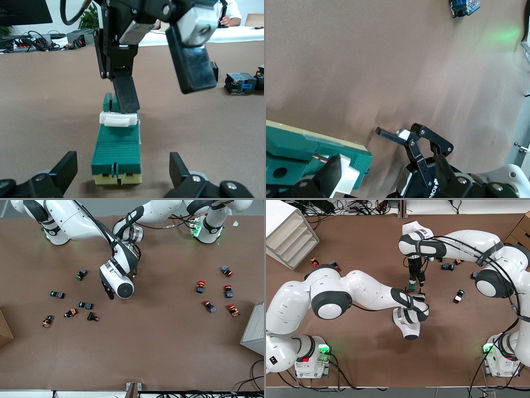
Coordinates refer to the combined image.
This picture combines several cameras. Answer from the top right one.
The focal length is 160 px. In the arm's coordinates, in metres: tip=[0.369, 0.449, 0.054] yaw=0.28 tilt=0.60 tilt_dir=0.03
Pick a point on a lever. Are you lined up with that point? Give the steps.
Lever: pixel (350, 175)
Spot straight below the gripper: (365, 135)
Offset right in the image: about -0.035 m
Offset up in the image: about -0.015 m
Image right, in the arm's axes = (cos(yaw), sin(yaw)) = (cos(0.28), sin(0.28)) = (0.961, 0.276)
Image up, in the arm's axes = (-sin(yaw), cos(yaw)) = (-0.276, 0.961)
Move = offset right * image right + offset up * image up = -0.035 * (0.961, 0.276) + (-0.015) * (-0.276, 0.961) = (-0.029, -0.024) m
Goal = tip + move = (0.369, 0.449) + (-0.029, -0.024) = (0.340, 0.425) m
Length of the move = sqrt((-0.029)^2 + (-0.024)^2) = 0.038 m
Lined up (within 0.02 m)? 0.038 >= 0.02, so no
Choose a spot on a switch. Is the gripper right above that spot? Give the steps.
Switch: pixel (303, 150)
Spot straight below the gripper: (365, 135)
Offset right in the image: about -0.071 m
Offset up in the image: about 0.027 m, after correcting for the viewing angle (in raw pixels, the point is below the landing spot)
Image right, in the arm's axes = (cos(yaw), sin(yaw)) = (cos(0.28), sin(0.28)) = (0.961, 0.276)
Image up, in the arm's axes = (-sin(yaw), cos(yaw)) = (-0.276, 0.961)
Move = offset right * image right + offset up * image up = -0.071 * (0.961, 0.276) + 0.027 * (-0.276, 0.961) = (-0.076, 0.006) m
Goal = tip + move = (0.369, 0.449) + (-0.076, 0.006) = (0.293, 0.455) m
Length of the move = sqrt((-0.076)^2 + 0.006^2) = 0.076 m
Lined up (within 0.02 m)? 0.076 >= 0.02, so no
